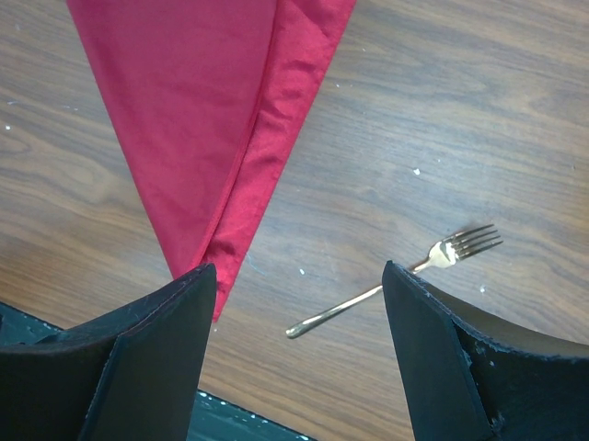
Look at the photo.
Prompt: The spot at (363, 153) is how far from the camera? Answer in inches. Tell me briefly.
Response: I'd say 13.0 inches.

Prompt: Estimate the camera's range to the spot at (420, 344). Answer in inches. Tell me briefly.
Response: It's 4.1 inches away.

Prompt: The spot at (48, 181) is it farther from camera than the spot at (380, 139)? Reply YES or NO.
Response: YES

